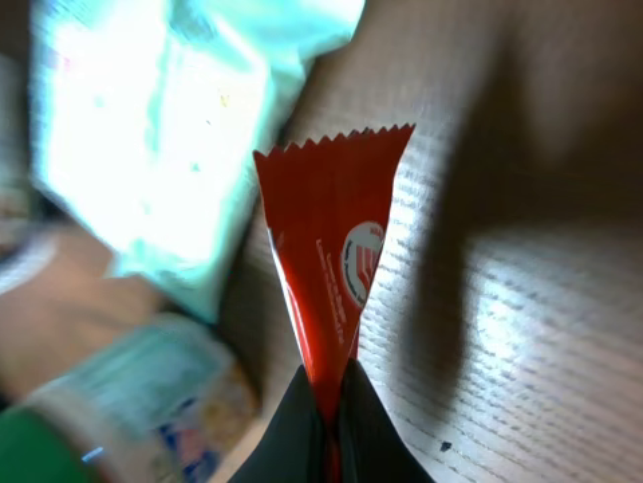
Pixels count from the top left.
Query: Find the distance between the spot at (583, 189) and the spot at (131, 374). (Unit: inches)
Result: 6 in.
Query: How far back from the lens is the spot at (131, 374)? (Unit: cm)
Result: 15 cm.
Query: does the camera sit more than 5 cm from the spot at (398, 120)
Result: Yes.
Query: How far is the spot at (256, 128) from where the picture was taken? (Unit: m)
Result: 0.09 m.
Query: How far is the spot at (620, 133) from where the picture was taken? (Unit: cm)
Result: 8 cm.
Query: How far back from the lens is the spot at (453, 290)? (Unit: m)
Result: 0.11 m.
